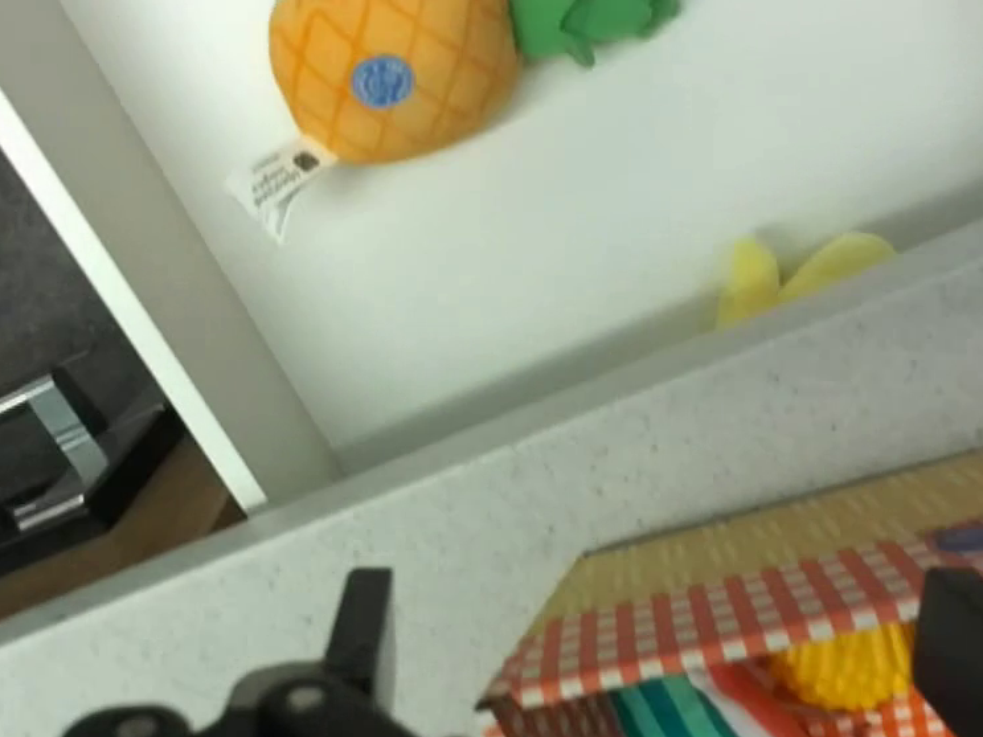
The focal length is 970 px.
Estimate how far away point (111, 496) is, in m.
0.54
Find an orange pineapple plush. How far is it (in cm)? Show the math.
Location: (397, 68)
Endpoints: (278, 82), (516, 82)
Apparent span = 516 - 278 = 238 px
True span ≈ 9.5 cm
Distance = focal length · true span / apparent span = 970 · 9.5 / 238 = 38.7 cm
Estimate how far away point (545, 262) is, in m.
0.46
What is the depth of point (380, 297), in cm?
47.4
